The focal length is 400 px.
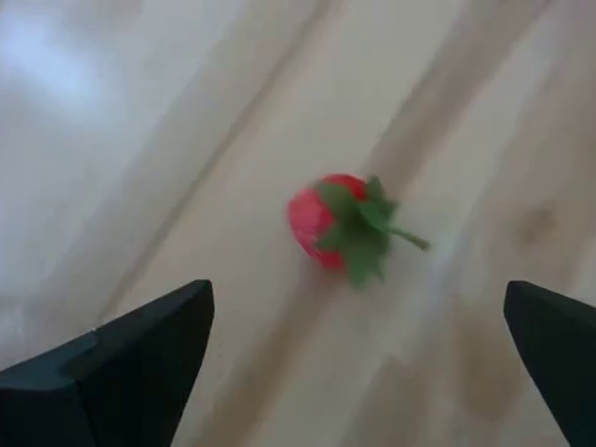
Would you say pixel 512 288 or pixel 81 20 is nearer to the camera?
pixel 512 288

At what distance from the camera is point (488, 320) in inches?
5.44

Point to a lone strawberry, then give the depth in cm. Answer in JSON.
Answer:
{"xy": [340, 226], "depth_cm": 13.5}

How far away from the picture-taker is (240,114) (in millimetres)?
170

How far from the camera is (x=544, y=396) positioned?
0.286 ft

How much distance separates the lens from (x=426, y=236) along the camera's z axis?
14.8 cm

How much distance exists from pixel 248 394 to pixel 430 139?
0.386 feet

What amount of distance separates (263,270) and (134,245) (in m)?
0.053

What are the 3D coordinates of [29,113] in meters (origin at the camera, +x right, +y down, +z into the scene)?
(-0.118, -0.048, 0.184)

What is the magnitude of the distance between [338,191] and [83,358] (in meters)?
0.091

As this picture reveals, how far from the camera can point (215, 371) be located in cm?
14.8

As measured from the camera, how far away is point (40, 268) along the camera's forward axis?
167 millimetres

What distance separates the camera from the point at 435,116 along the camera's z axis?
0.157 meters

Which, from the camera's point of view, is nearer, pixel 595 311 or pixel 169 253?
pixel 595 311

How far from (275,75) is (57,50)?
0.335ft

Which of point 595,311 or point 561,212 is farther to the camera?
point 561,212

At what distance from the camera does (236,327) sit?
0.495ft

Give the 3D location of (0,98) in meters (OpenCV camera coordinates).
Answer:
(-0.133, -0.056, 0.188)
